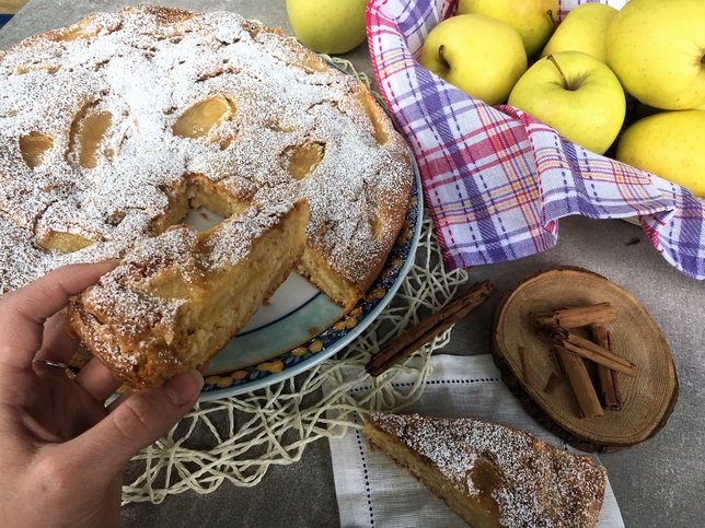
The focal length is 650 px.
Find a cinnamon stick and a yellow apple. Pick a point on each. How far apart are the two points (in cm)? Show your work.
Cinnamon stick: pixel (428, 328), depth ≈ 38.5 cm
Yellow apple: pixel (574, 98), depth ≈ 39.3 cm
Gap across the image ≈ 16.5 cm
Depth gap = 39.3 - 38.5 = 0.8 cm
Total distance = sqrt(gap across the image^2 + depth gap^2) = sqrt(16.5^2 + 0.8^2) = 16.5 cm
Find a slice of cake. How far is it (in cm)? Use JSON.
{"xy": [188, 293], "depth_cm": 29.3}
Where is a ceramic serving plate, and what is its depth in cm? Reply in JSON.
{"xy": [303, 319], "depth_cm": 36.0}
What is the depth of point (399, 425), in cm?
35.0
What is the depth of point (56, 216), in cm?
35.4
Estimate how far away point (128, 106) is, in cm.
40.3
